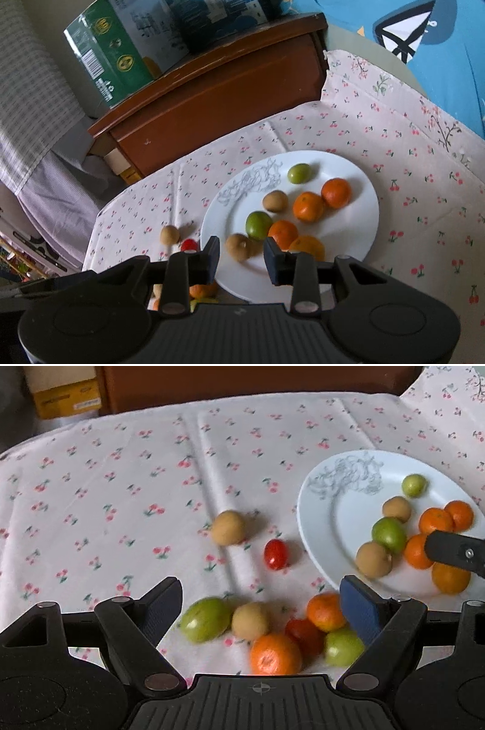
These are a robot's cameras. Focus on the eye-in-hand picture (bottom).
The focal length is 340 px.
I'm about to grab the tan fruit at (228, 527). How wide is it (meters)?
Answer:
0.028 meters
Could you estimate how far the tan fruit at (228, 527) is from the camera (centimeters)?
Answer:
25.9 centimeters
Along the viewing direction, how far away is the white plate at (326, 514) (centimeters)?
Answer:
29.2 centimeters
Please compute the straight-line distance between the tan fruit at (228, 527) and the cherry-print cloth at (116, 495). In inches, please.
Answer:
4.6 inches
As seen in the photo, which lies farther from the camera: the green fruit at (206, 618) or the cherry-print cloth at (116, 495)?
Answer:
the cherry-print cloth
